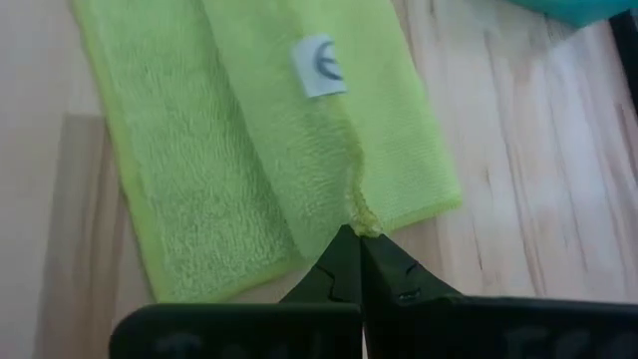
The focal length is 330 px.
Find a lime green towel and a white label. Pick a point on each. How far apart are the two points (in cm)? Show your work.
Lime green towel: pixel (260, 165), depth ≈ 13.5 cm
White label: pixel (313, 51), depth ≈ 12.6 cm
Offset in the image plane ≈ 4.9 cm
Depth offset = 13.5 - 12.6 = 0.9 cm
Total distance = √(offset in the image plane² + depth offset²) = √(4.9² + 0.9²) = 5.0 cm
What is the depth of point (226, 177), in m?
0.13
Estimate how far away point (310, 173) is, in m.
0.12
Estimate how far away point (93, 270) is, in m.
0.10
